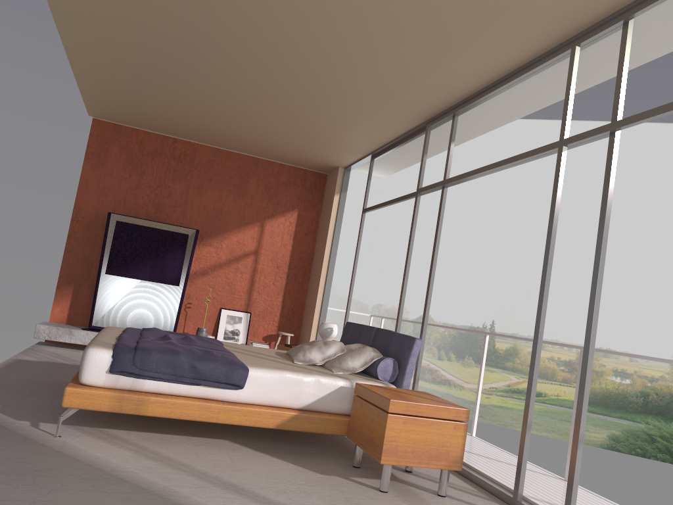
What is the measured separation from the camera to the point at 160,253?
7.95 metres

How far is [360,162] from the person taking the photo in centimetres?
811

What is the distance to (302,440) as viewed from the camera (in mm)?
4572

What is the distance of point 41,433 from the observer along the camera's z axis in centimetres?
360

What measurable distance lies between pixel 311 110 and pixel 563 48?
2.95m

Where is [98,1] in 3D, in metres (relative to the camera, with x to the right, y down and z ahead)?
(-1.91, -2.01, 4.66)

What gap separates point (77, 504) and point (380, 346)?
2.92 meters

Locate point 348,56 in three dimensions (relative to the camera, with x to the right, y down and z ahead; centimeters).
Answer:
(10, -165, 491)

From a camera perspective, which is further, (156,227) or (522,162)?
(156,227)

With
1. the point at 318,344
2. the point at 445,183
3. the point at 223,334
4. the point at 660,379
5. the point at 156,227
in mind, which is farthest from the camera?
the point at 660,379

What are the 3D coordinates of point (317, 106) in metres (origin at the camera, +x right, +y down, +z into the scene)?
(-0.20, -1.56, 6.22)

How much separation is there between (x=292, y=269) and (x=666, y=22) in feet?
20.3

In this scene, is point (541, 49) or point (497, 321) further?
point (497, 321)

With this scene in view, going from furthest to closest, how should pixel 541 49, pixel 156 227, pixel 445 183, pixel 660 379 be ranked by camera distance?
pixel 660 379
pixel 156 227
pixel 445 183
pixel 541 49

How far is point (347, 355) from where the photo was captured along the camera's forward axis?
4.75 meters

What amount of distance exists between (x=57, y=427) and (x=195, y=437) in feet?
3.04

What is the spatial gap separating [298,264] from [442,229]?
17104mm

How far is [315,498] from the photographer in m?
3.24

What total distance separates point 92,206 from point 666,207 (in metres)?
21.3

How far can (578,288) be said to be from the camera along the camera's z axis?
901 inches

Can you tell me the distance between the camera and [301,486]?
3414 millimetres

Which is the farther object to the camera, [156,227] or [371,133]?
[156,227]

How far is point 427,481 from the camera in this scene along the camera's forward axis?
13.1ft
